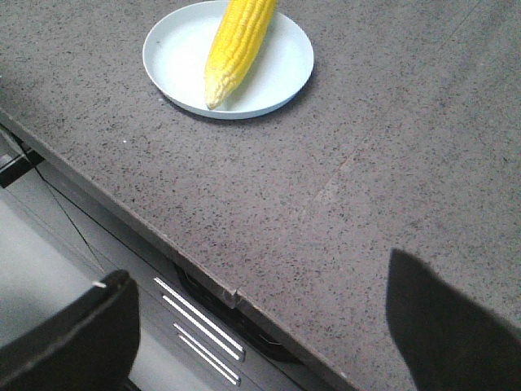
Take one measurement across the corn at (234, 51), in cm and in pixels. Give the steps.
Actual size ≈ 4.5 cm
Edges: (212, 42), (254, 59)
Size in the image = √((254 − 212)² + (59 − 42)²) = 45 px
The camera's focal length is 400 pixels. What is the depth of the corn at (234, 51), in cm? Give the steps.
Depth = focal length × actual size ÷ size in the image = 400 × 4.5 ÷ 45 = 40.0 cm
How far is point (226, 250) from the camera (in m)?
0.329
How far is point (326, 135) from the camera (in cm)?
40.6
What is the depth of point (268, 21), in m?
0.446
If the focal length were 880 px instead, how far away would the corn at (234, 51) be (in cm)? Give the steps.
Depth = focal length × actual size ÷ size in the image = 880 × 4.5 ÷ 45 = 88.0 cm
